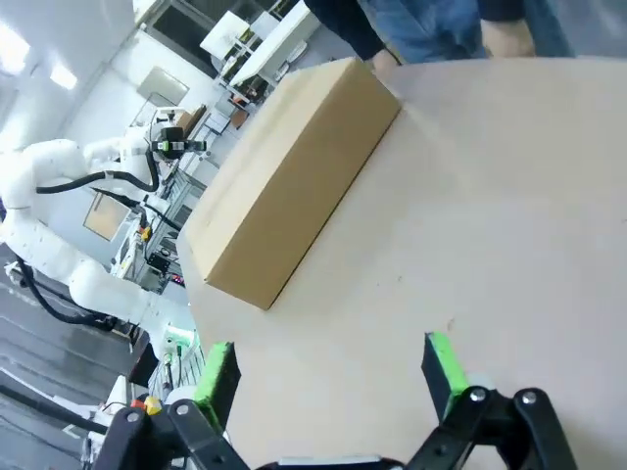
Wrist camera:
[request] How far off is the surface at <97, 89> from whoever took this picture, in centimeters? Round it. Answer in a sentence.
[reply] The surface at <97, 89> lies at roughly 465 centimeters from the camera.
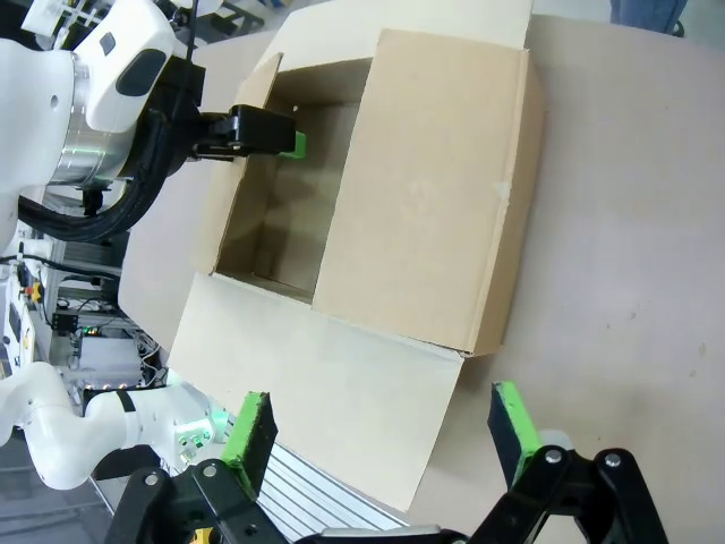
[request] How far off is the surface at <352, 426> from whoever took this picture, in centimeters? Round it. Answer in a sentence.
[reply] The surface at <352, 426> lies at roughly 32 centimeters from the camera.
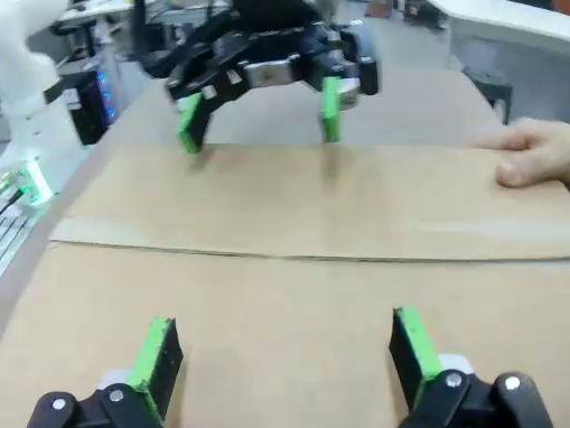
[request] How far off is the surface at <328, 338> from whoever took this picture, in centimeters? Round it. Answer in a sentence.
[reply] The surface at <328, 338> lies at roughly 17 centimeters from the camera.
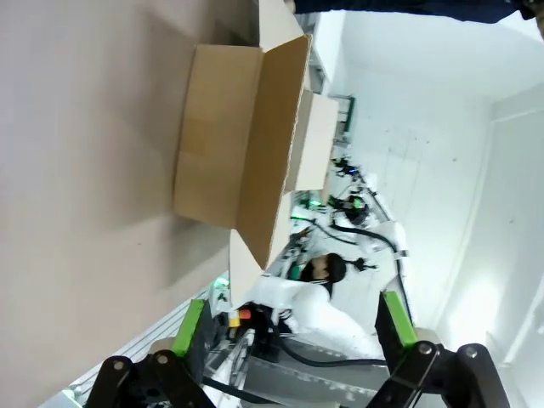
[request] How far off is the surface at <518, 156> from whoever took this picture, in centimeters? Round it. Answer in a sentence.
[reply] The surface at <518, 156> lies at roughly 226 centimeters from the camera.
